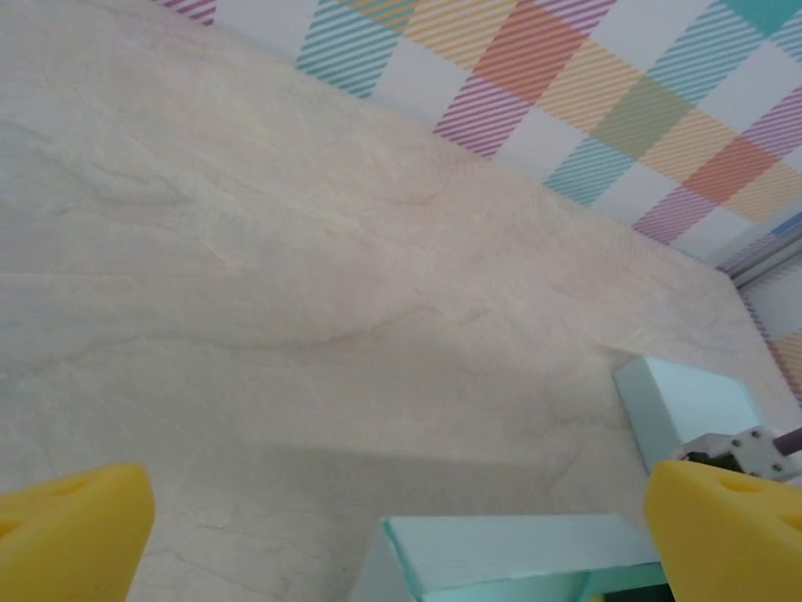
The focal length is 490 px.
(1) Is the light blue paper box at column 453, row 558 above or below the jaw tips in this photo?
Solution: below
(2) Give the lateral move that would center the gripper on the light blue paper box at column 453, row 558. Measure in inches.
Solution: right by 0.9
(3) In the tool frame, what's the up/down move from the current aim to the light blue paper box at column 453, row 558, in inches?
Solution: down by 4.3
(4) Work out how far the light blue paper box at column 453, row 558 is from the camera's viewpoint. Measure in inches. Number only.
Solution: 7.8
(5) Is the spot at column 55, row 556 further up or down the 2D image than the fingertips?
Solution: down
